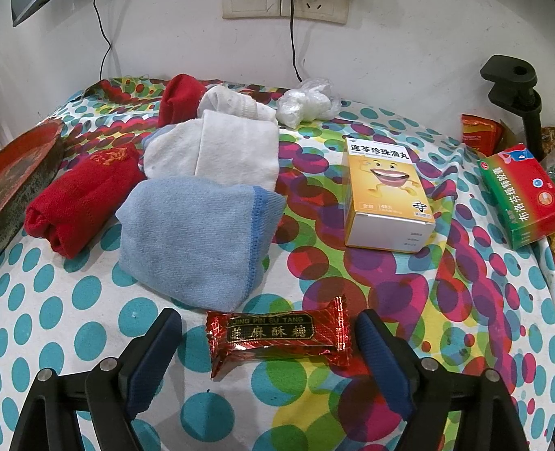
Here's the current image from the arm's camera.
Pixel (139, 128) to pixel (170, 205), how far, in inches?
around 8.6 in
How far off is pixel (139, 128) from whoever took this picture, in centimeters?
around 25.7 cm
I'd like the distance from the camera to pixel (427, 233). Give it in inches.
around 5.0 in
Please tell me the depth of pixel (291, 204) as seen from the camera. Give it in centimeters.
around 17.1 cm
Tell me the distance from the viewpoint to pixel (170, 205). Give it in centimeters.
around 11.0 cm
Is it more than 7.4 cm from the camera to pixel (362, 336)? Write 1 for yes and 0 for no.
1
